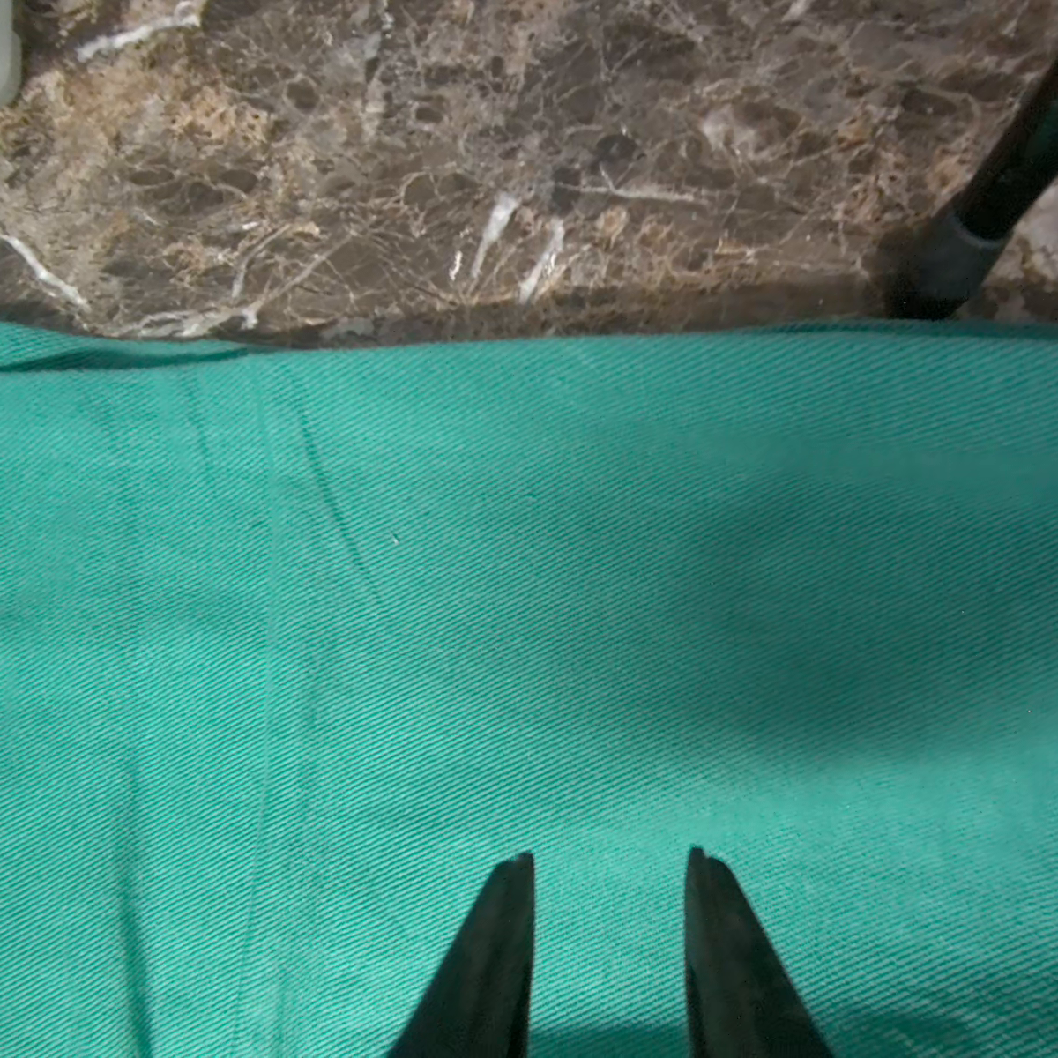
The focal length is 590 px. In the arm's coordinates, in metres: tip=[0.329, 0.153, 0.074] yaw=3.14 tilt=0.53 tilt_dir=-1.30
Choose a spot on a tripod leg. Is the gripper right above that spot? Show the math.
Tripod leg: pixel (1028, 154)
Going straight down, the gripper lands at: (640, 764)
Error right in the image ≈ 0.075 m
Error up in the image ≈ 0.118 m
Image right, in the arm's axes = (cos(yaw), sin(yaw)) = (cos(3.14), sin(3.14)) = (-1.000, 0.002)
Image up, in the arm's axes = (-sin(yaw), cos(yaw)) = (-0.002, -1.000)
Move = error right · image right + error up · image up = 0.075 · (-1.000, 0.002) + 0.118 · (-0.002, -1.000) = (-0.075, -0.118) m
Goal = tip + move = (0.329, 0.153) + (-0.075, -0.118) = (0.254, 0.035) m
Distance to move = √((-0.075)² + (-0.118)²) = 0.140 m
Lined up (within 0.02 m)? 0.140 ≥ 0.02, so no
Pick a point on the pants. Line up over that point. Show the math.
Pants: pixel (587, 595)
Going straight down, the gripper lands at: (640, 764)
Error right in the image ≈ -0.014 m
Error up in the image ≈ 0.040 m
Image right, in the arm's axes = (cos(yaw), sin(yaw)) = (cos(3.14), sin(3.14)) = (-1.000, 0.002)
Image up, in the arm's axes = (-sin(yaw), cos(yaw)) = (-0.002, -1.000)
Move = error right · image right + error up · image up = -0.014 · (-1.000, 0.002) + 0.040 · (-0.002, -1.000) = (0.014, -0.040) m
Goal = tip + move = (0.329, 0.153) + (0.014, -0.040) = (0.343, 0.113) m
Distance to move = √(0.014² + (-0.040)²) = 0.042 m
Lined up before the move (within 0.02 m)? 0.042 ≥ 0.02, so no
